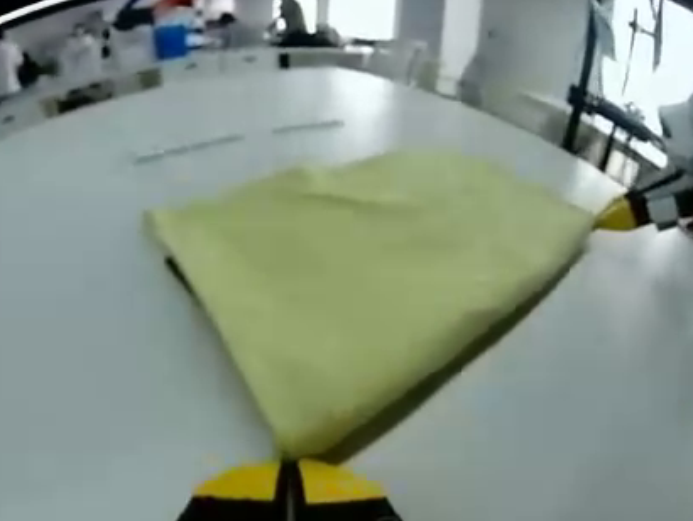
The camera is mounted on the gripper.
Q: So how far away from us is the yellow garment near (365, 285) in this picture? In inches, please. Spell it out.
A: seven inches
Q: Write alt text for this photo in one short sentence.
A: Two yellow-tipped grippers hold the corners of a yellow-green cloth above a white table.
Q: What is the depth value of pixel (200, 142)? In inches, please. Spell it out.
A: fifteen inches
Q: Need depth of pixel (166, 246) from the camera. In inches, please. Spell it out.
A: eight inches
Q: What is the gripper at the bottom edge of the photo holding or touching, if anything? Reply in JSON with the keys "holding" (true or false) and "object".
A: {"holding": true, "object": "yellow-green cloth"}
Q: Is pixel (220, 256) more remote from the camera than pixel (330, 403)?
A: yes
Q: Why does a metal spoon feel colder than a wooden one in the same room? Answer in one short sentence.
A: Metal conducts heat away from your hand faster than wood does.
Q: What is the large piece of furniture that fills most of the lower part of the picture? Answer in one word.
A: Table
